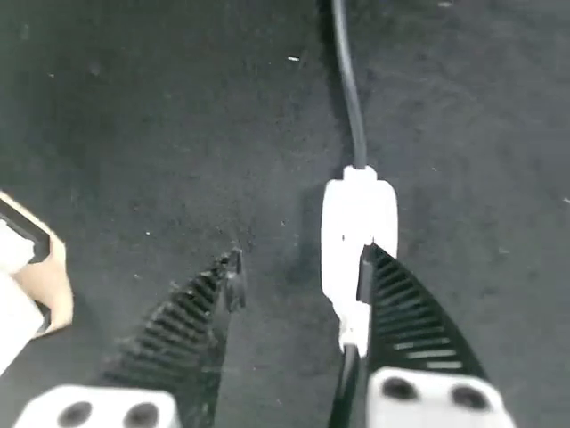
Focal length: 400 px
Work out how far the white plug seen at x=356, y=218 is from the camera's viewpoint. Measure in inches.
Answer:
about 6.5 inches
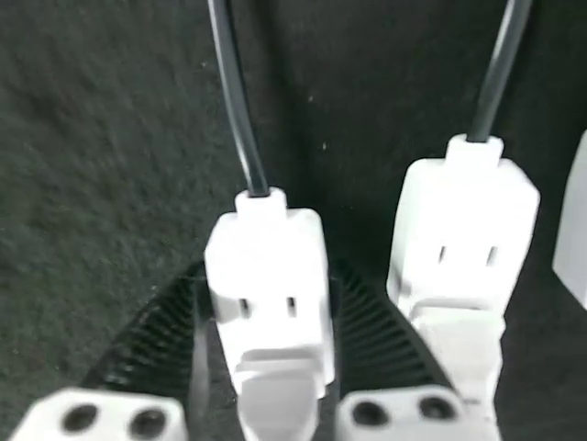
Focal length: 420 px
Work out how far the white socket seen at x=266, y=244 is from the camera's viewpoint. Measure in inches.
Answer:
about 3.9 inches
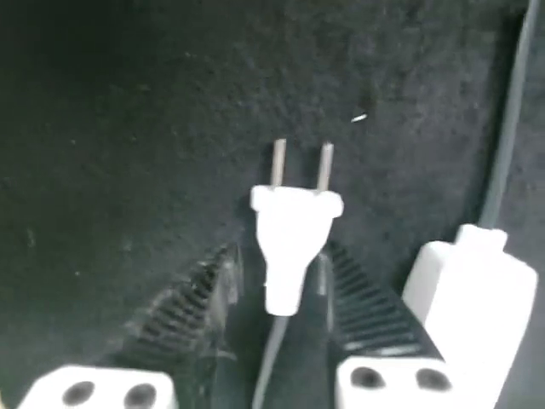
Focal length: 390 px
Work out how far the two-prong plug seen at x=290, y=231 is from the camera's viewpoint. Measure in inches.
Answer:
about 4.2 inches
